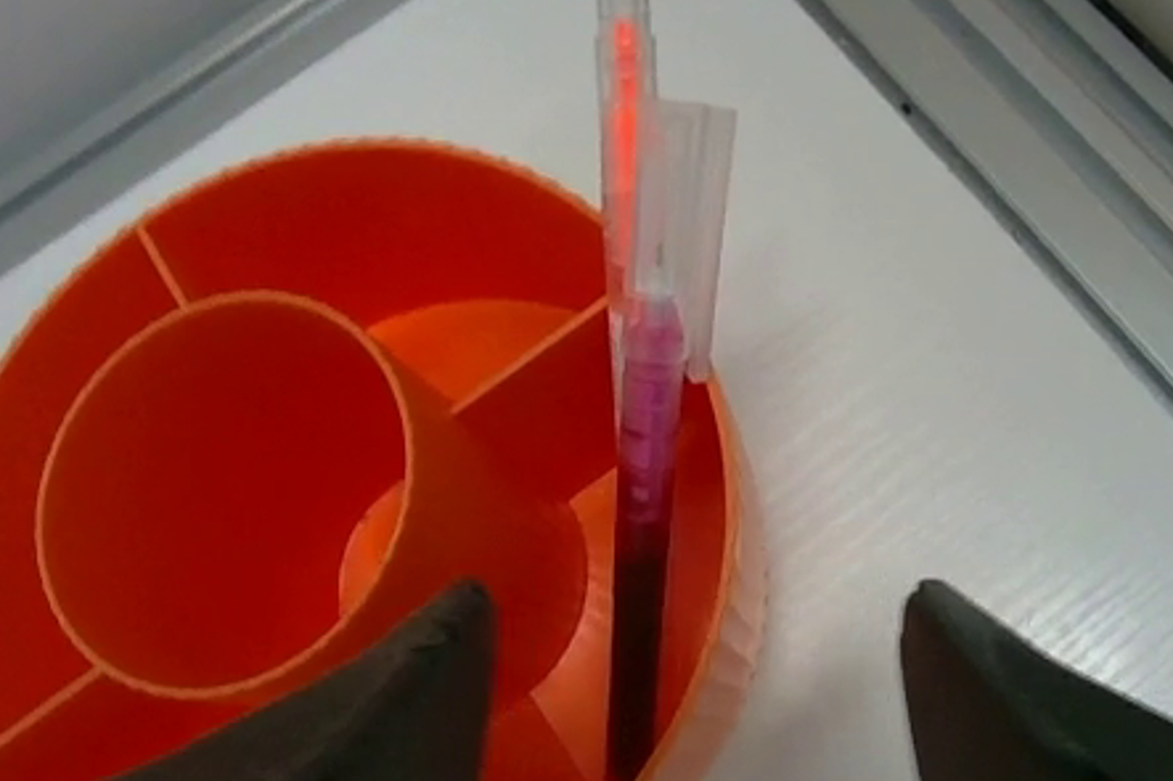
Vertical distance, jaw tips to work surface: 10.9cm
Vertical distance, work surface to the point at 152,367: 11.6cm
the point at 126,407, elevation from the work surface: 11.5cm
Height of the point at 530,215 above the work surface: 8.9cm
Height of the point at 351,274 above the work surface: 7.0cm
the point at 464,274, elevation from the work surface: 6.4cm
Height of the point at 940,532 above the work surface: 0.0cm
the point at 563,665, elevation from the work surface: 2.1cm
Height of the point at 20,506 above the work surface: 8.6cm
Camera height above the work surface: 25.6cm
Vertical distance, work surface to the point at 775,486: 0.0cm
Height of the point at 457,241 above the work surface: 7.5cm
